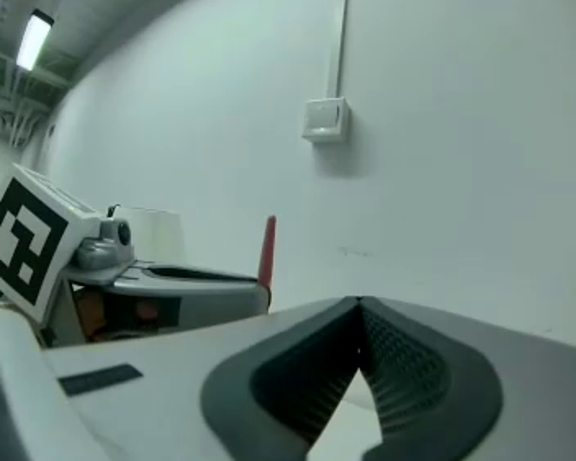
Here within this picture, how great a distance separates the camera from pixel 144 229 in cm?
48.8

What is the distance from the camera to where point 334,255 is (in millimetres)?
485

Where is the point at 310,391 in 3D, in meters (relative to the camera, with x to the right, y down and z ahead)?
(0.005, 0.057, 0.083)

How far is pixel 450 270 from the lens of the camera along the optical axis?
37.0 centimetres

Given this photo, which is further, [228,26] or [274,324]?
[228,26]

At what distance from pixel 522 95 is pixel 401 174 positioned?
0.950ft

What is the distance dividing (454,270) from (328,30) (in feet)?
2.065

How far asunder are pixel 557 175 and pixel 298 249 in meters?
0.520

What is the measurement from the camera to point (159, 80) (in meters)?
0.909

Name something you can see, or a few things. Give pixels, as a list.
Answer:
- stick [267, 247]

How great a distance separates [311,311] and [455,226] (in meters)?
0.377

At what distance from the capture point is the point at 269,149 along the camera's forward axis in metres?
0.573

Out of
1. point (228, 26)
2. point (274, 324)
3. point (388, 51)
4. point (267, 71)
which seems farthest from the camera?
point (228, 26)

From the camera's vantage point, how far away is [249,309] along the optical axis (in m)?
0.173

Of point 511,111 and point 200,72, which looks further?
point 200,72

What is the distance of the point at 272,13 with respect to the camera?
0.597 metres

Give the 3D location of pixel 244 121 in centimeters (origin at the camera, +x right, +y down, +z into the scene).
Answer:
(-12.4, -27.8, 62.0)

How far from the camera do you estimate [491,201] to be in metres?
0.325
